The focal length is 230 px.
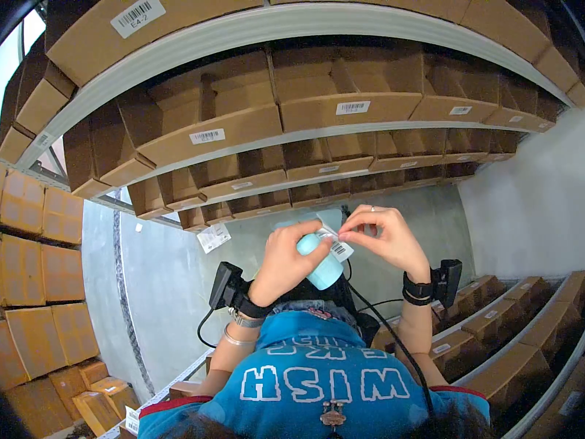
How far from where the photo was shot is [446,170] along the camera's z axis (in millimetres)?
1259

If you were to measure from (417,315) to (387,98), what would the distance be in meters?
0.42

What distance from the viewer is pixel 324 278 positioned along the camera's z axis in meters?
0.30

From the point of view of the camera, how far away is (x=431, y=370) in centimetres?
24.3

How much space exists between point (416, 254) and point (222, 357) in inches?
12.86

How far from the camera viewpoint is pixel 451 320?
1147 millimetres

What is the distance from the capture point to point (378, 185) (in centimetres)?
129.2

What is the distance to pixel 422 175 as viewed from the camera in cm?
128.6

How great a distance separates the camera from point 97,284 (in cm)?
151.3

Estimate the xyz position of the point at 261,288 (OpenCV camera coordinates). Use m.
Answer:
(-0.041, 0.091, 0.286)

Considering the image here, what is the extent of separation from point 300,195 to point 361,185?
0.36 m

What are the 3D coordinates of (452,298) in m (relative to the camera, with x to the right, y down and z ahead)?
(0.240, 0.121, 0.260)

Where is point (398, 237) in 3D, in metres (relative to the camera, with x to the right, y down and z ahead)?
(0.137, 0.024, 0.269)

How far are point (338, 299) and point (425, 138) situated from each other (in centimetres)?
73.9

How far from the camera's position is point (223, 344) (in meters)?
0.31

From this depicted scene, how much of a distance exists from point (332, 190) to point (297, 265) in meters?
1.02

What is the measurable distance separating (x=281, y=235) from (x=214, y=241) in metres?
1.30

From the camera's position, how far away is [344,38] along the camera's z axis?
1.241 feet
